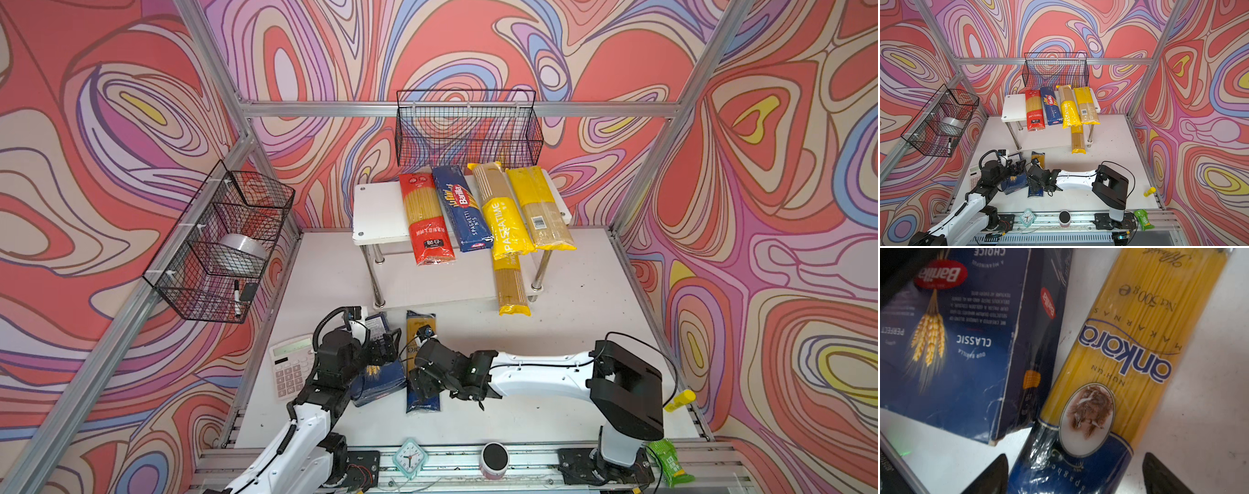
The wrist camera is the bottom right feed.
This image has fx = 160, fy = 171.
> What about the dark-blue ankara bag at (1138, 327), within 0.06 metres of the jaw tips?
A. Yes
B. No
B.
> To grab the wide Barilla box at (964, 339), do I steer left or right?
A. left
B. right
A.
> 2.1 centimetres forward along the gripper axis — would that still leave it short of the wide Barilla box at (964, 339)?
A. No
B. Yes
B.
